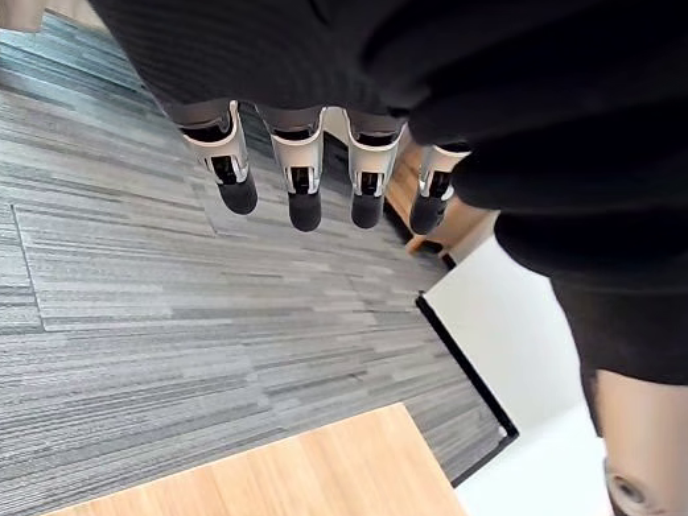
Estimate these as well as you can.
Query: Straight-line distance, pixel 169,255 to pixel 445,298?
(a) 113.9 cm
(b) 178.7 cm
Result: (a)
Query: I need to know which of pixel 169,255 and pixel 445,298 is farther from the camera.
(a) pixel 169,255
(b) pixel 445,298
Result: (b)
Query: Distance of pixel 494,434 from the lens?
(a) 96.0 cm
(b) 146.4 cm
(c) 41.2 cm
(d) 62.9 cm
Result: (b)
Query: how much further back is pixel 473,341 compared to pixel 211,161
(a) 36.8 cm
(b) 150.6 cm
(c) 304.4 cm
(d) 74.5 cm
Result: (b)
